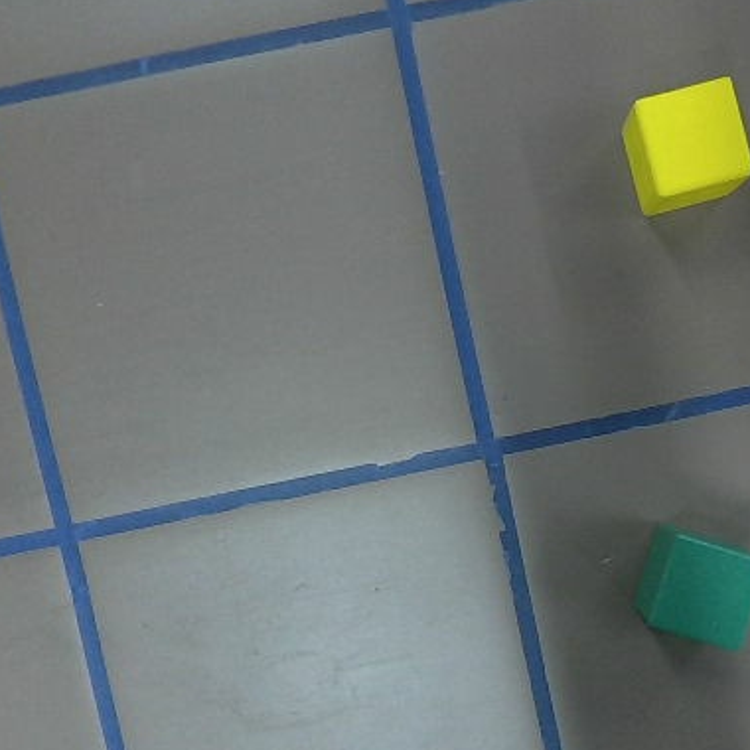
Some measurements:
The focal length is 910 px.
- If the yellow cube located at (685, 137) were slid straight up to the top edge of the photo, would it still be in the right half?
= yes
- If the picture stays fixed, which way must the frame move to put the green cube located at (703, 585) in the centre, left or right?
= right
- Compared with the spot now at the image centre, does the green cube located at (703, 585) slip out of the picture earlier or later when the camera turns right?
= later
